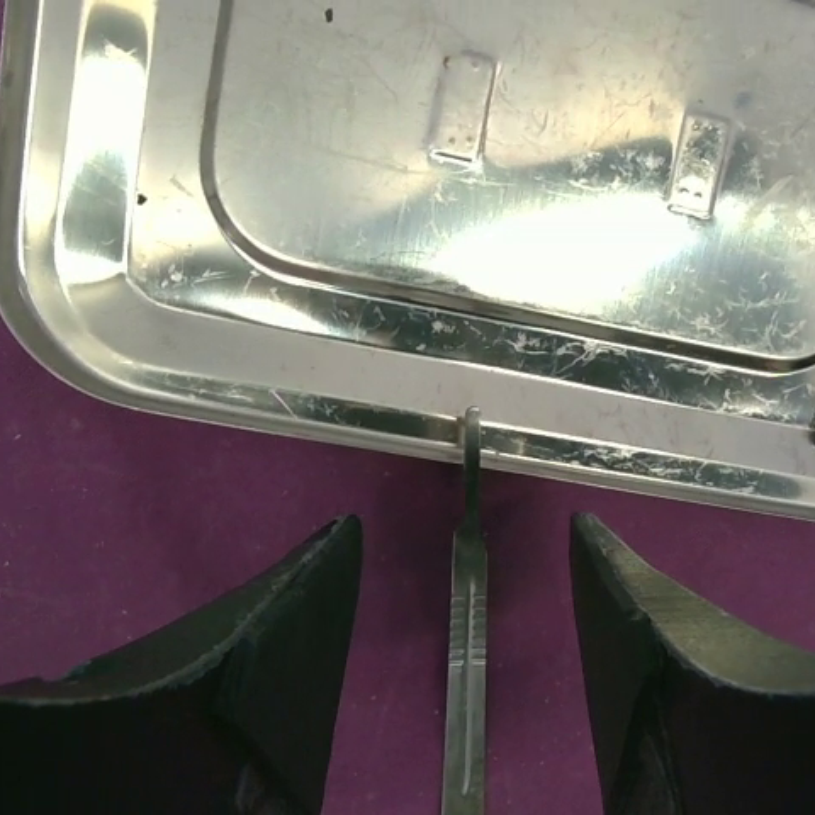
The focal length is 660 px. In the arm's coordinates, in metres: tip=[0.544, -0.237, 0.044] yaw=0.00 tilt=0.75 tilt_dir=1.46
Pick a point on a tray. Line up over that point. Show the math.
Tray: pixel (102, 221)
Where the gripper would land: (462, 502)
Error right in the image ≈ -0.081 m
Error up in the image ≈ 0.068 m
Image right, in the arm's axes = (cos(yaw), sin(yaw)) = (cos(0.00), sin(0.00)) = (1.000, 0.000)
Image up, in the arm's axes = (-sin(yaw), cos(yaw)) = (0.000, 1.000)
Move = error right × image right + error up × image up = -0.081 × (1.000, 0.000) + 0.068 × (0.000, 1.000) = (-0.081, 0.068) m
New position = tip + move = (0.544, -0.237) + (-0.081, 0.068) = (0.463, -0.169) m
Distance to move = √((-0.081)² + 0.068²) = 0.106 m
Lined up before the move (within 0.02 m)? 0.106 ≥ 0.02, so no
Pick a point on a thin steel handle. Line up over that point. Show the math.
Thin steel handle: pixel (466, 663)
Where the gripper would land: (462, 502)
Error right in the image ≈ 0.001 m
Error up in the image ≈ -0.042 m
Image right, in the arm's axes = (cos(yaw), sin(yaw)) = (cos(0.00), sin(0.00)) = (1.000, 0.000)
Image up, in the arm's axes = (-sin(yaw), cos(yaw)) = (0.000, 1.000)
Move = error right × image right + error up × image up = 0.001 × (1.000, 0.000) + (-0.042) × (0.000, 1.000) = (0.001, -0.042) m
New position = tip + move = (0.544, -0.237) + (0.001, -0.042) = (0.545, -0.279) m
Distance to move = √(0.001² + (-0.042)²) = 0.042 m
Lined up before the move (within 0.02 m)? 0.042 ≥ 0.02, so no
